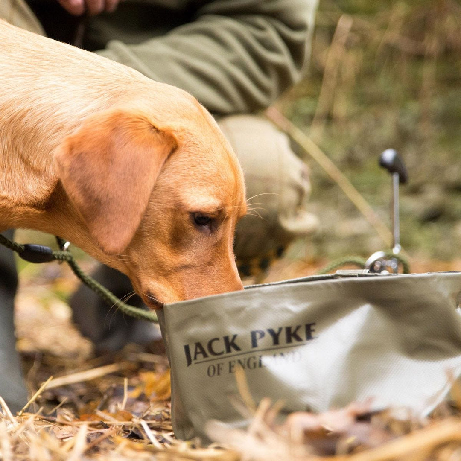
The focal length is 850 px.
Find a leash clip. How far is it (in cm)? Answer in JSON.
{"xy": [36, 253], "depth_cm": 79.0}
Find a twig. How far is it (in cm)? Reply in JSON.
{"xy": [331, 172], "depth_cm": 147.8}
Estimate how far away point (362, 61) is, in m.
1.550
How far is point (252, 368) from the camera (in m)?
0.620
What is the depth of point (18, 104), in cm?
74.5
